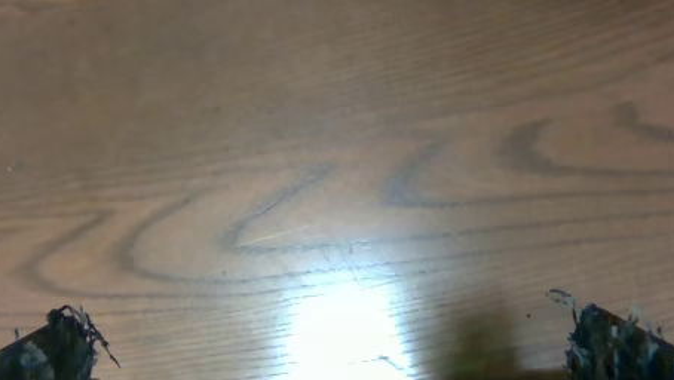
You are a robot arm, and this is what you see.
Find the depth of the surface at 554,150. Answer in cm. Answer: 35.1 cm
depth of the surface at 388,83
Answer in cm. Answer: 36.2 cm
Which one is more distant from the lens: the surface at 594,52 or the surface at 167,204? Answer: the surface at 167,204
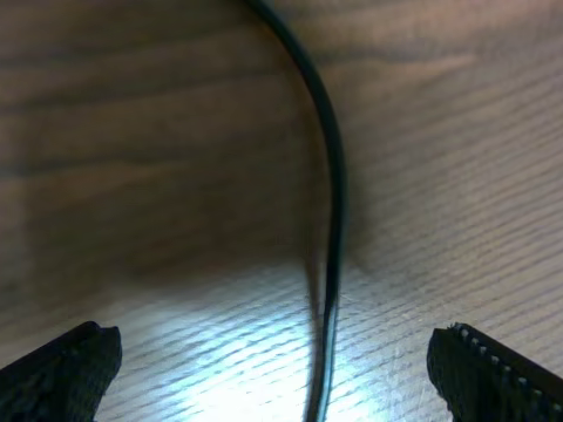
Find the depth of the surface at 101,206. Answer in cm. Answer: 11.0 cm
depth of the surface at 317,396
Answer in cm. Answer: 12.7 cm
